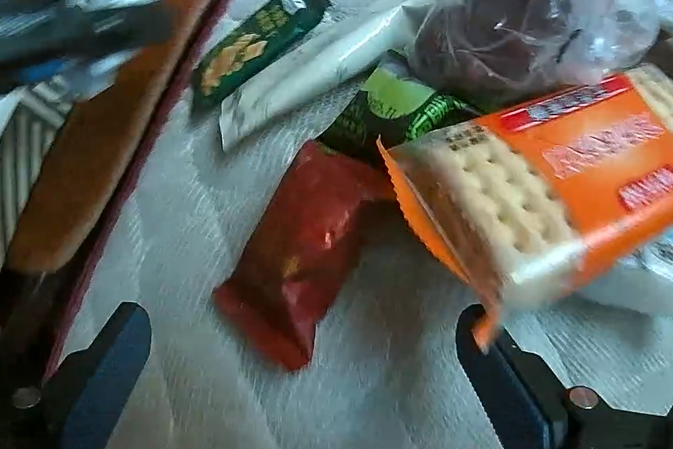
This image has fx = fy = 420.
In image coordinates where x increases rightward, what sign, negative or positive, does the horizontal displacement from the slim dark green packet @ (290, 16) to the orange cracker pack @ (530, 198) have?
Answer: positive
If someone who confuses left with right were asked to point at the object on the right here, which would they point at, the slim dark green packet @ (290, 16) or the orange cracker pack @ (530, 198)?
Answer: the slim dark green packet
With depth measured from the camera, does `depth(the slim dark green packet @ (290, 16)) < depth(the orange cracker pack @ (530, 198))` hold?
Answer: no
